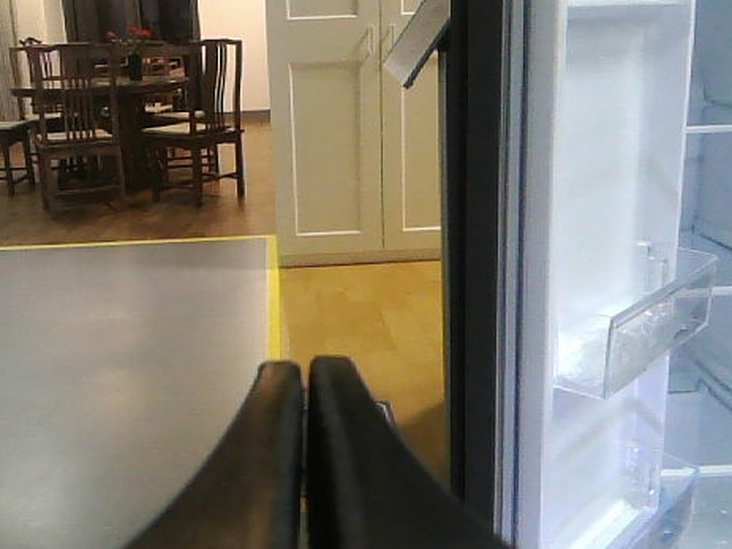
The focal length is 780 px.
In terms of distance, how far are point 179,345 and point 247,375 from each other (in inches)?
14.99

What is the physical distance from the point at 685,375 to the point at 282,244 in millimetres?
2341

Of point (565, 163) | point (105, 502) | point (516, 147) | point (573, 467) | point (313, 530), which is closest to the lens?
point (313, 530)

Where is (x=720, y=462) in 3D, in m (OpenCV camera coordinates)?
(0.664, 0.352, 1.572)

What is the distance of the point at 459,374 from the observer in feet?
2.739

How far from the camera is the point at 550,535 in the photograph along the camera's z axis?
0.898 meters

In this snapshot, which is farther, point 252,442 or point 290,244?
point 290,244

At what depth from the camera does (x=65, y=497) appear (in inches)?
73.24

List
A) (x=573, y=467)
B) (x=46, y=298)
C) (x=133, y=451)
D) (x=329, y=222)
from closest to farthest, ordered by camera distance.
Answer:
(x=573, y=467) → (x=133, y=451) → (x=46, y=298) → (x=329, y=222)

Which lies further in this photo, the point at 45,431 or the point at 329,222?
the point at 329,222

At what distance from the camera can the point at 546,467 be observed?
0.822 meters

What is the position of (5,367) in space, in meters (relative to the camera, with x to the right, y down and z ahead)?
(-1.210, 0.314, 2.584)

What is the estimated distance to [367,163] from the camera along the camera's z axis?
355.5 centimetres

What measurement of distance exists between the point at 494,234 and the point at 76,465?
1595 mm

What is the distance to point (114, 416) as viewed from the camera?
2243 millimetres

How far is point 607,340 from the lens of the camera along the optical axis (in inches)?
30.01

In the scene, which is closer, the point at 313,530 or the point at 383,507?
the point at 383,507

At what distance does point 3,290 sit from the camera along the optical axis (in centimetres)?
340.1

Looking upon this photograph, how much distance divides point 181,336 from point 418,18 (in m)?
1.861

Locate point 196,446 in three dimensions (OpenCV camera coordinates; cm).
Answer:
(-44.7, 45.5, 207.8)

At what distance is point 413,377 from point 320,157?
140.8 centimetres

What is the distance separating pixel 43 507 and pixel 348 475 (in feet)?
6.441

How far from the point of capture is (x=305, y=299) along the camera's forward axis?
3.210 metres
